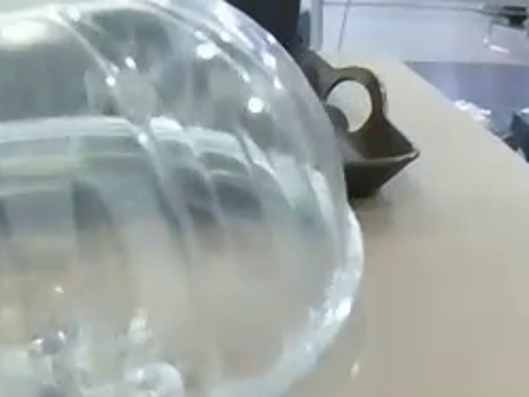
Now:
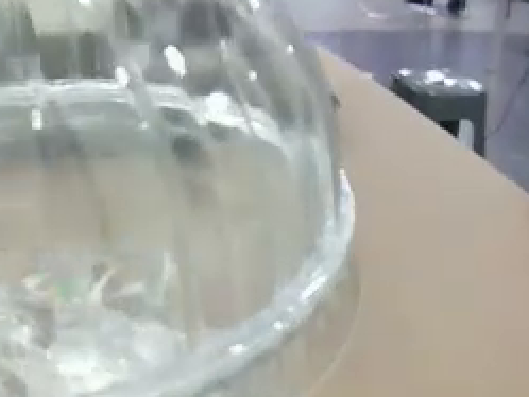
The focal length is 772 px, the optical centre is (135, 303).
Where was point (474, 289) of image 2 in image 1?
out of view
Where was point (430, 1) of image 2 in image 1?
out of view
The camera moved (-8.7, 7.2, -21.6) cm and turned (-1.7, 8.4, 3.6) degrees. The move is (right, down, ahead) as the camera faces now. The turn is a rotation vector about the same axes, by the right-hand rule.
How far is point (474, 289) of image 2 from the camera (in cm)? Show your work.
Match in image 1: out of view, so can't triangulate
Estimated depth: about 45.1 cm
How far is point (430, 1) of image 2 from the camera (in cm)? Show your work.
Match in image 1: out of view, so can't triangulate
Estimated depth: about 486.9 cm
